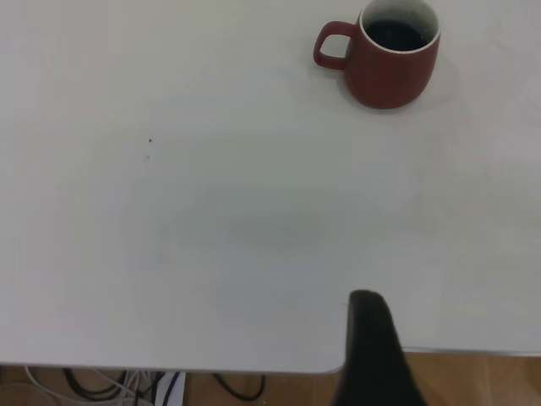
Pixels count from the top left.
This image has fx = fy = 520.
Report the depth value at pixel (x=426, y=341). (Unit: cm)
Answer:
about 46.0 centimetres
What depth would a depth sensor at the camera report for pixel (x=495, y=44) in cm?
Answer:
about 60.8 centimetres
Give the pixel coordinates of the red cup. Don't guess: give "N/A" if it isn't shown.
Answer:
(x=390, y=56)
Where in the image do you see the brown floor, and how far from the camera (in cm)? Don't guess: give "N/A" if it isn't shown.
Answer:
(x=474, y=381), 126.3 centimetres
